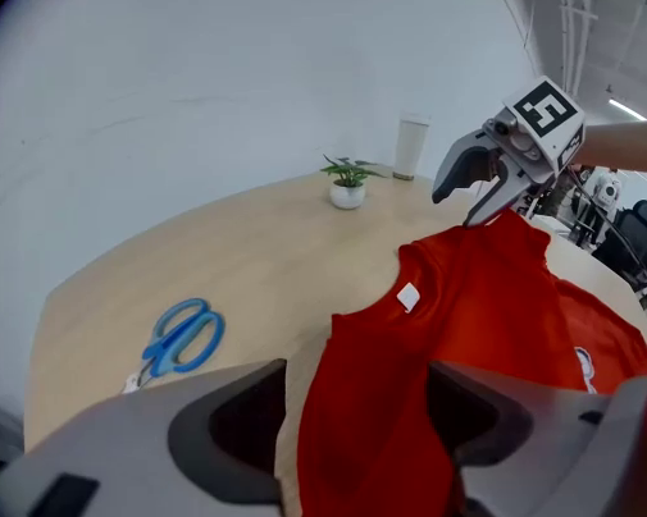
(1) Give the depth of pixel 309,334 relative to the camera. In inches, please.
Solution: 6.1 in
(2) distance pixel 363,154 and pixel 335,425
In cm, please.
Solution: 75.3 cm
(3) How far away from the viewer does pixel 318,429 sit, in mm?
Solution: 89 mm
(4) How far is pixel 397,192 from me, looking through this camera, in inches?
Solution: 16.8 in
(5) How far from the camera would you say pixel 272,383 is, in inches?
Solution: 2.7 in
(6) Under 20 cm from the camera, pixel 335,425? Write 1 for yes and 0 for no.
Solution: 1
